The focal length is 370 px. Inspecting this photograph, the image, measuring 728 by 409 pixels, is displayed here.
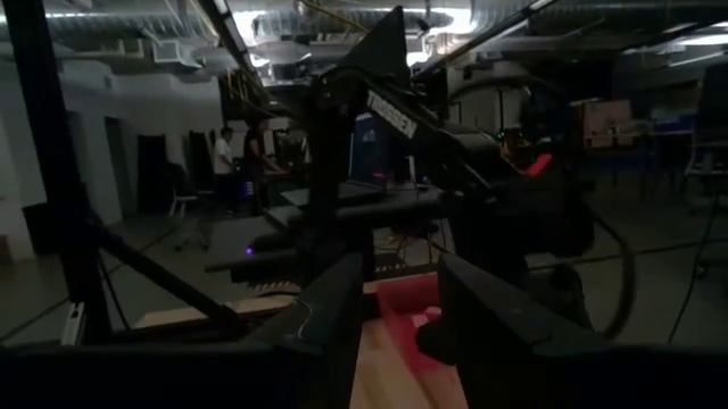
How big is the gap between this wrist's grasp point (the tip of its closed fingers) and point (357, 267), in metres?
0.019

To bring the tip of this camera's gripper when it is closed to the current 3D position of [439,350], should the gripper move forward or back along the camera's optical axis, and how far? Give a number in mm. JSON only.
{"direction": "forward", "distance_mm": 235}

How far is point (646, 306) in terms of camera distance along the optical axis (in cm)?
230.3

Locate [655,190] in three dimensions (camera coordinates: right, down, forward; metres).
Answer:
(3.526, -0.187, 4.456)

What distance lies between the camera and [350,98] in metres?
0.485

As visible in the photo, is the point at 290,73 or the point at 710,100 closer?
the point at 710,100

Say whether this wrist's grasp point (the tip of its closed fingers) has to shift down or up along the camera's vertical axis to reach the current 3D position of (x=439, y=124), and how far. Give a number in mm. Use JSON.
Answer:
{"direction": "up", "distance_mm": 108}

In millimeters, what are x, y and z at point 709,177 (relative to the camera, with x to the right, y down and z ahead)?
(3502, -285, 3735)

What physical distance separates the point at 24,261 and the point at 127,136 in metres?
1.933

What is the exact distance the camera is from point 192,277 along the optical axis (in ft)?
10.953

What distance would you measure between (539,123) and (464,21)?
5.101 ft

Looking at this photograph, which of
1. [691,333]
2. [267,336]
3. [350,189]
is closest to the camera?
[267,336]

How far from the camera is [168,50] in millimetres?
4570

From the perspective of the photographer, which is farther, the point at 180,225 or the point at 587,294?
the point at 180,225

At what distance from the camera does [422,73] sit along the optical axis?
5.271 metres

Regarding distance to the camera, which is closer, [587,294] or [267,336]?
[267,336]

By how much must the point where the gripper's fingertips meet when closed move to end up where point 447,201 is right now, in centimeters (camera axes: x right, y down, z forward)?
(7.5, -2.3, 28.2)

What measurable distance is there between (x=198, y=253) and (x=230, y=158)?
1.234 metres

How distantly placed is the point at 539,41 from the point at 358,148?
15.757 feet

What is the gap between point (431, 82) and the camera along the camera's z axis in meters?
5.340

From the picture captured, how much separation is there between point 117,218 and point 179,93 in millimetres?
2020

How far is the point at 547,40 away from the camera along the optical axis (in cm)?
492.7

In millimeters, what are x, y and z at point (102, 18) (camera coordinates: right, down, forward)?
(-2636, -1867, 3637)

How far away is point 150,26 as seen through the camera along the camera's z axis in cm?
386.9

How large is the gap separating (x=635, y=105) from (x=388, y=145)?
17.399 ft

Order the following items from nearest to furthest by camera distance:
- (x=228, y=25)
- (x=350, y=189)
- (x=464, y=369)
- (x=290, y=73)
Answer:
(x=464, y=369) < (x=350, y=189) < (x=228, y=25) < (x=290, y=73)

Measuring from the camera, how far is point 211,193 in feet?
14.840
